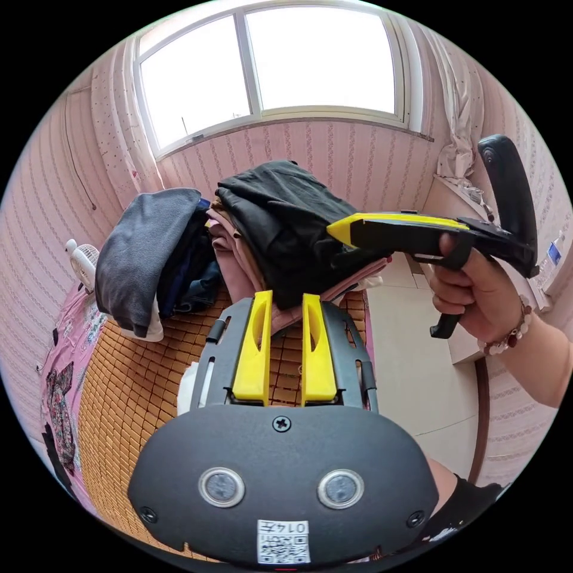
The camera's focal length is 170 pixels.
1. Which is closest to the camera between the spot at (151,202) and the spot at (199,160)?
the spot at (151,202)
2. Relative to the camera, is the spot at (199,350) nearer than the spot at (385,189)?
yes
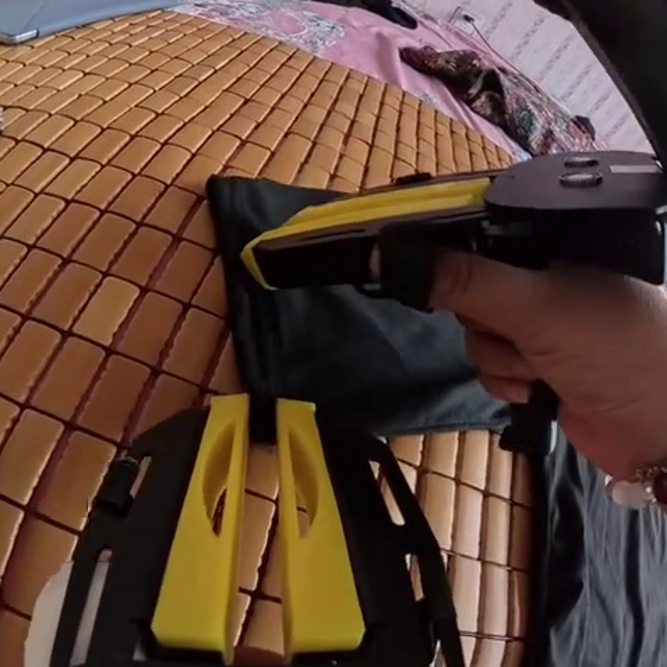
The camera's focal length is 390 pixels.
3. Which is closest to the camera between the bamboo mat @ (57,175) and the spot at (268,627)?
the spot at (268,627)
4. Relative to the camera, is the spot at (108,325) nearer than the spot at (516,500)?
yes
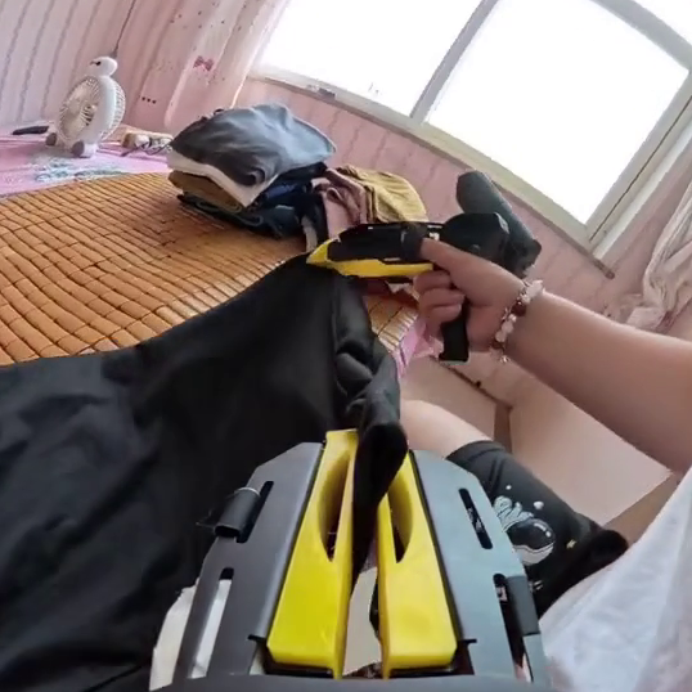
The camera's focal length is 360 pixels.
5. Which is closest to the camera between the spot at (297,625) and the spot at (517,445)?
the spot at (297,625)
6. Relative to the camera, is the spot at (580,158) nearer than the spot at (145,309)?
no
